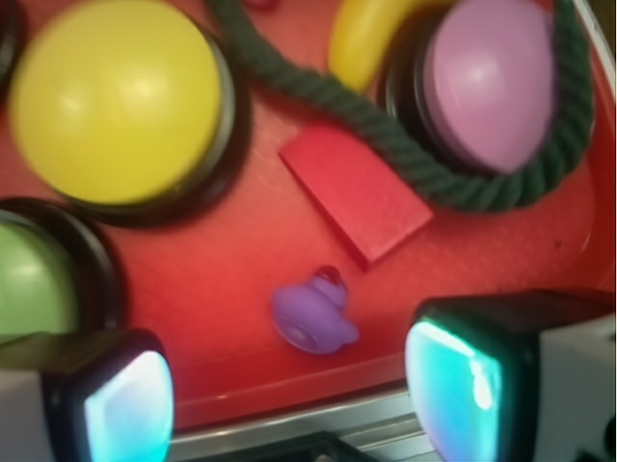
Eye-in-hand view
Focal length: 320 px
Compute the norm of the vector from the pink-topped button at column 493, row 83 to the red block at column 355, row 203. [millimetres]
61 millimetres

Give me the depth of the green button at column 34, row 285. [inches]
3.8 inches

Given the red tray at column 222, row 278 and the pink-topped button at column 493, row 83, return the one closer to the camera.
The pink-topped button

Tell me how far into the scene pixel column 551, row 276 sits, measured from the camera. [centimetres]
13.8 centimetres

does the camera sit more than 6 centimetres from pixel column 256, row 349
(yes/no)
Yes

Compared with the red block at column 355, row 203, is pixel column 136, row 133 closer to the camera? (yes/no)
Yes

